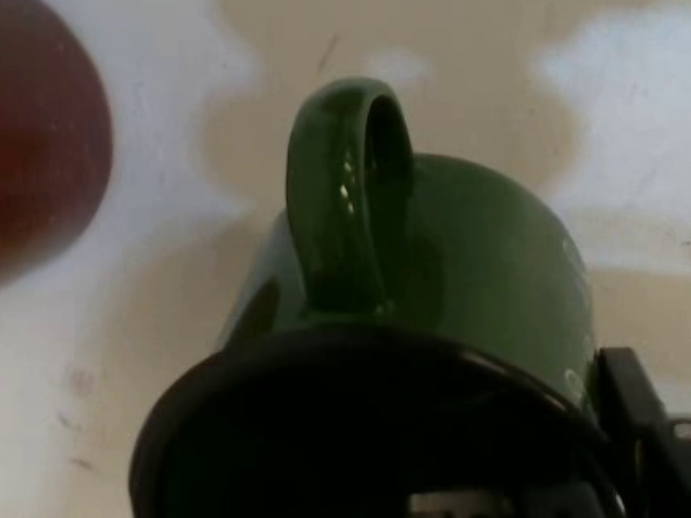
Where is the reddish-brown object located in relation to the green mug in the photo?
To the left of the mug
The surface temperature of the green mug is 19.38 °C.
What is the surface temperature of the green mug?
19.38 °C
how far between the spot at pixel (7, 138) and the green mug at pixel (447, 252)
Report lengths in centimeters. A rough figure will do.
11 centimetres
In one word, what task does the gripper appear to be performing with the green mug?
Grasping
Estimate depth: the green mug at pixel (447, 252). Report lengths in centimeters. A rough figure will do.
16 centimetres
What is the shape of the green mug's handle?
The handle is shaped like a curved loop.
